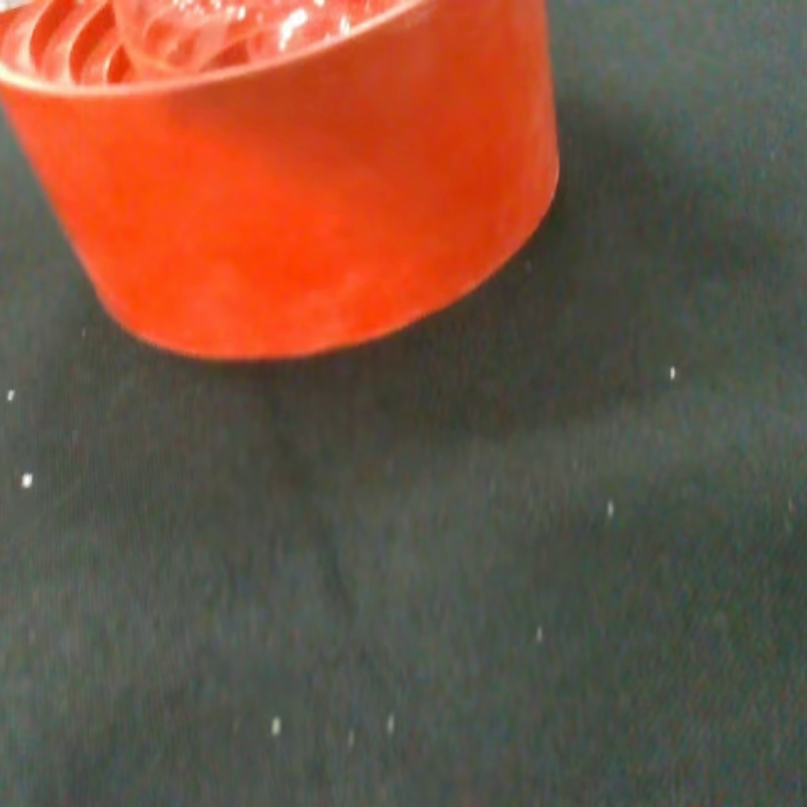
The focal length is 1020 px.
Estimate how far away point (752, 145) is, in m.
0.180
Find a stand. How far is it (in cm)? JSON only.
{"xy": [288, 184], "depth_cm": 14.9}
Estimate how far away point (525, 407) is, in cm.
15.0
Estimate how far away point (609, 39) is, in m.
0.217
